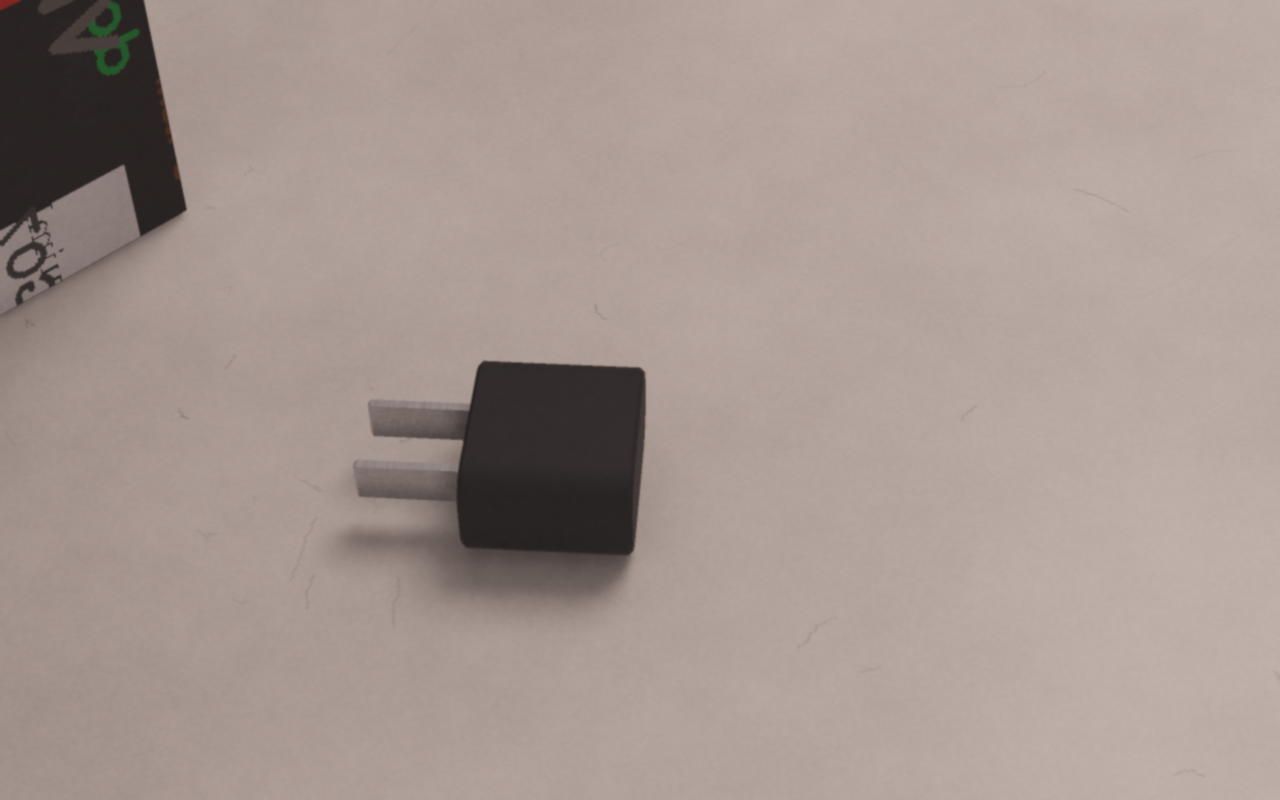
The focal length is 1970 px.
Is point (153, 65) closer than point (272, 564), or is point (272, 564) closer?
point (272, 564)

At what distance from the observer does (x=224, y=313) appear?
1.070ft

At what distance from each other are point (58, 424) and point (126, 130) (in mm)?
52

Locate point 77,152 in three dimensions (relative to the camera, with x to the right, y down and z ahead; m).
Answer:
(-0.091, -0.040, 0.320)

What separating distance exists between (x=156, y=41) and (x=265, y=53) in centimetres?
2.2

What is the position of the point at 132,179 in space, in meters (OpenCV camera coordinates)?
(-0.085, -0.037, 0.332)

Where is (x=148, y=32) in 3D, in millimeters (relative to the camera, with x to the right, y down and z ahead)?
(-80, -60, 319)

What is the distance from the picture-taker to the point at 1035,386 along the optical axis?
12.30 inches

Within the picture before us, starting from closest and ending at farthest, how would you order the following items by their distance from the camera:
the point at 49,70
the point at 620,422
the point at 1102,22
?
the point at 620,422
the point at 49,70
the point at 1102,22

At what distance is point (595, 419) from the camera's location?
0.932ft

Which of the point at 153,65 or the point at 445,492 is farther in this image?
the point at 153,65

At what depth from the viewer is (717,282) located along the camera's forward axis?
0.331 m

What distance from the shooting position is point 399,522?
292mm

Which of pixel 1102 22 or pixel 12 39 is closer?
pixel 12 39

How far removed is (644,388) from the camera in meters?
0.295

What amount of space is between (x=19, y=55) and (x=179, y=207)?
47 millimetres

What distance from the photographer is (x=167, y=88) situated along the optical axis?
37.3 cm

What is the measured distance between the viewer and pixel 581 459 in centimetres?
27.8

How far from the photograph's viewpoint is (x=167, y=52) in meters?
0.382

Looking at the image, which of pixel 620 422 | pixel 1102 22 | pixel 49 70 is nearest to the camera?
pixel 620 422

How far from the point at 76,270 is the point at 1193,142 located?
19.9 centimetres

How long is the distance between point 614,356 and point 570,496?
47mm

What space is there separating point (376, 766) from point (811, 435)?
0.087 metres
